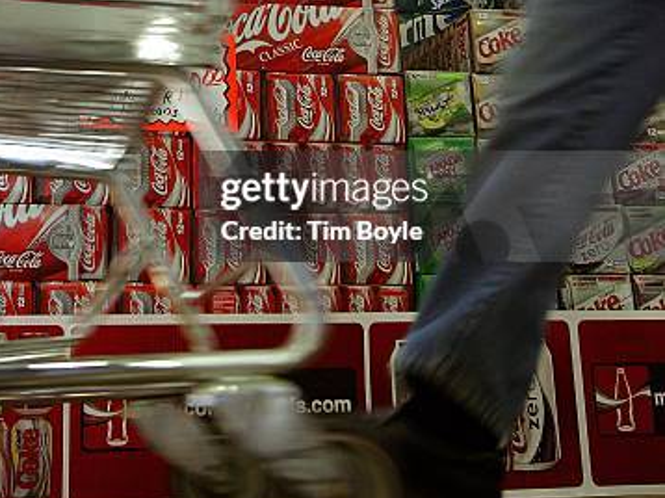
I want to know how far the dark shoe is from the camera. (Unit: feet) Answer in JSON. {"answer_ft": 7.9}
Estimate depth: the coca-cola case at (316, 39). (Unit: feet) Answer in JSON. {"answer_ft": 11.8}
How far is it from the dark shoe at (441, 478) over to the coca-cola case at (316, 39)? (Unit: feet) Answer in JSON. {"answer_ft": 4.3}
